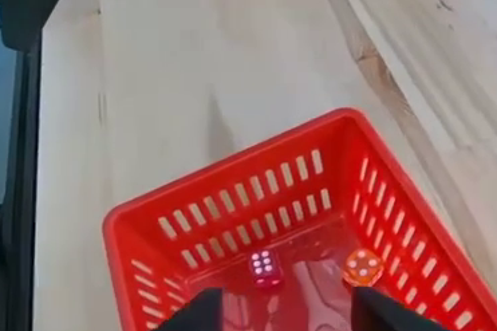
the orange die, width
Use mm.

15 mm

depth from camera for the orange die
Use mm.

188 mm

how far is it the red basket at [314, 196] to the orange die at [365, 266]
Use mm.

40 mm

